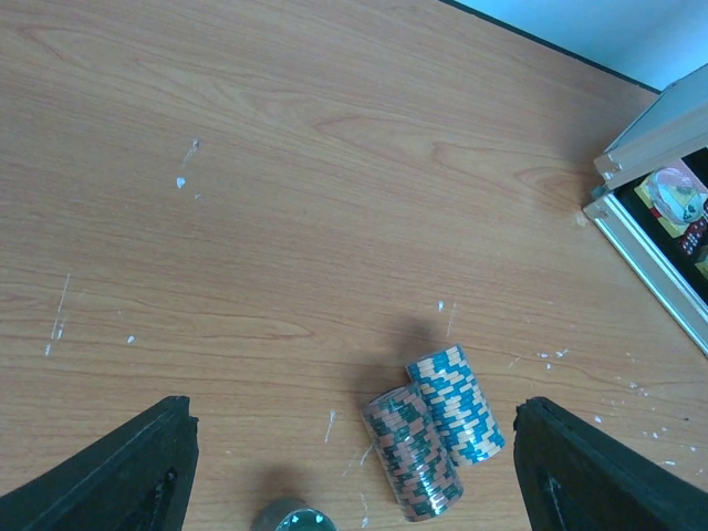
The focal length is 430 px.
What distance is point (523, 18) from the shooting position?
510 millimetres

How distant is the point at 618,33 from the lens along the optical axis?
0.52m

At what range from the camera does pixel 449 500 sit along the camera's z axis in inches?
9.53

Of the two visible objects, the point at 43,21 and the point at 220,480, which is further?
the point at 43,21

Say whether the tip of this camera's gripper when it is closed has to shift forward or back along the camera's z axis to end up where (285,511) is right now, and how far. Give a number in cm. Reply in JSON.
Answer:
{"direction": "forward", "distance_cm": 12.6}

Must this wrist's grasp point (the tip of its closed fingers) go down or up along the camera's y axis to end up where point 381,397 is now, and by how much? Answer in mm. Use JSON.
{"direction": "down", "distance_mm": 47}

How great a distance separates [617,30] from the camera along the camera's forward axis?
515 mm

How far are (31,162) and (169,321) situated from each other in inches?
5.06

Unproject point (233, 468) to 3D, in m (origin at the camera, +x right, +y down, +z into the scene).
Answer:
(-0.066, 0.114, 0.244)

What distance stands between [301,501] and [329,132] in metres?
0.26

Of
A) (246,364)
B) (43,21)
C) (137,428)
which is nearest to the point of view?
(137,428)

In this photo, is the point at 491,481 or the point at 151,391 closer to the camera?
the point at 151,391

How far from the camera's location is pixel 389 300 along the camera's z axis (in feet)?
1.04

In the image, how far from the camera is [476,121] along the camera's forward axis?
1.362 ft

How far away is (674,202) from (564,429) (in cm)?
46.9

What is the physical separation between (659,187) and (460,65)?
235 mm

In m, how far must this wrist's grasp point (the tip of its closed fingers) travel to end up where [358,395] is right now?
0.20

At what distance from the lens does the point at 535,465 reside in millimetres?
84

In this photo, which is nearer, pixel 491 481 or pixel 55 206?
pixel 55 206

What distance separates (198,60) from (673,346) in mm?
493

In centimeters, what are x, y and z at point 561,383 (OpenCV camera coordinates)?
(17.1, 9.4, 34.8)

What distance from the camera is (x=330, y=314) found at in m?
0.30

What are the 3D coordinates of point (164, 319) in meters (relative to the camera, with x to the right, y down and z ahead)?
(-0.111, 0.031, 0.257)

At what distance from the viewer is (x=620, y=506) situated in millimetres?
59

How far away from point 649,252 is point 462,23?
0.985 ft

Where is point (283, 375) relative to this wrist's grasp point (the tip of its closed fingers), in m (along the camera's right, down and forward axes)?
(-0.043, 0.033, 0.176)

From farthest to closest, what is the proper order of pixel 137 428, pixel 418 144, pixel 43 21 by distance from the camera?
pixel 418 144 > pixel 43 21 > pixel 137 428
